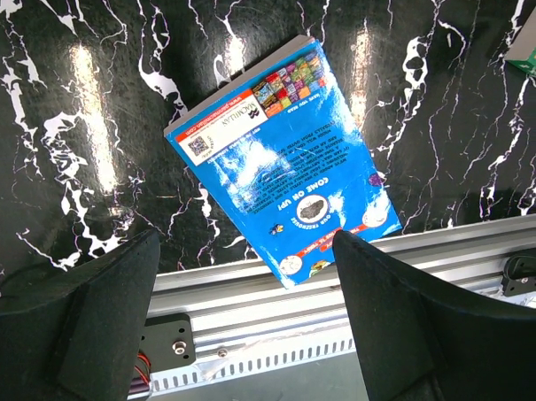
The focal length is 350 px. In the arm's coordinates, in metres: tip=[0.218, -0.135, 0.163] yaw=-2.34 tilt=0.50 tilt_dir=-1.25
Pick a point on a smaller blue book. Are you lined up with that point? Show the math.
Smaller blue book: at (273, 144)
Going straight down, the gripper lands at: (209, 147)
Error right in the image ≈ 0.051 m
Error up in the image ≈ 0.001 m
Image right, in the arm's axes = (cos(yaw), sin(yaw)) = (cos(-2.34), sin(-2.34)) = (-0.696, -0.718)
Image up, in the arm's axes = (-sin(yaw), cos(yaw)) = (0.718, -0.696)
Move = error right × image right + error up × image up = 0.051 × (-0.696, -0.718) + 0.001 × (0.718, -0.696) = (-0.035, -0.037) m
Target = tip + move = (0.218, -0.135) + (-0.035, -0.037) = (0.183, -0.172) m
Distance to move = √((-0.035)² + (-0.037)²) = 0.051 m
Lined up (within 0.02 m)? 0.051 ≥ 0.02, so no
